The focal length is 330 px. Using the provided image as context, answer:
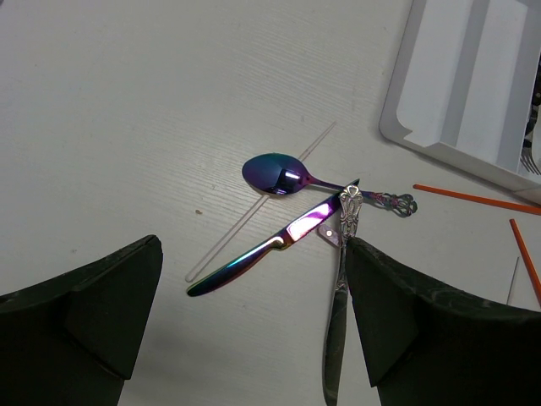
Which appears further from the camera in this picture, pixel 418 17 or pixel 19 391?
pixel 418 17

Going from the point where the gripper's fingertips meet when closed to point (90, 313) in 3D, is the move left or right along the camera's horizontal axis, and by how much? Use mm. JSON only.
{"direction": "left", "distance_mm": 42}

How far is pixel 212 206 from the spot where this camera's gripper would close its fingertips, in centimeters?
19.4

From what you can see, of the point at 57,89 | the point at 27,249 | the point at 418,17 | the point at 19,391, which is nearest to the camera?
the point at 19,391

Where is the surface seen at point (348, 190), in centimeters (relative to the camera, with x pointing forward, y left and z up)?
(35.4, -9.0, 1.6)

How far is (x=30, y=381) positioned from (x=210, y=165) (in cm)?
28.4

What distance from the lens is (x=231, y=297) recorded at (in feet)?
1.08

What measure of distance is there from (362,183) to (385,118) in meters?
0.08

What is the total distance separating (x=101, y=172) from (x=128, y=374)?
251 mm

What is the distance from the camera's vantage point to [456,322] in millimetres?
62

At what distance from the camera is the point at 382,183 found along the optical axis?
37.6cm

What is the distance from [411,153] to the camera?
15.27 inches

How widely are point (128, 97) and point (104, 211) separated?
0.12 metres

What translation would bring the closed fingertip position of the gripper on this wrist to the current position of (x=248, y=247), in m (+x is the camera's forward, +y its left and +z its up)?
(0.189, 0.010, -0.025)

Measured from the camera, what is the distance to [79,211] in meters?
0.31

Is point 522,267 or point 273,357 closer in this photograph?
point 273,357

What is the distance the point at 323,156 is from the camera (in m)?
0.37

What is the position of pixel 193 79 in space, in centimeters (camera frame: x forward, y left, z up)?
(35.0, 7.5, 13.4)

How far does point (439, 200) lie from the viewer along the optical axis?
0.39 m

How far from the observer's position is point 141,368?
307mm

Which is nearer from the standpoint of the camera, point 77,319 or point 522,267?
point 77,319

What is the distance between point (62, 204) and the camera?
31.1cm

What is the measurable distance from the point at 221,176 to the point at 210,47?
143mm

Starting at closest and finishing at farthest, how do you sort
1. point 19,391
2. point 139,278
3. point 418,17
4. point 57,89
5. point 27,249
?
1. point 19,391
2. point 139,278
3. point 27,249
4. point 57,89
5. point 418,17

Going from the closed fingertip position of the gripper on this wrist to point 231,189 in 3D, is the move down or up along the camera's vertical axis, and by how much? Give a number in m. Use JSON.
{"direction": "up", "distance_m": 0.034}

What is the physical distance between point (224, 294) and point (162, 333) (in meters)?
0.07

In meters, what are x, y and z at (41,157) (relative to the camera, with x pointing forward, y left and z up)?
(0.313, 0.212, 0.046)
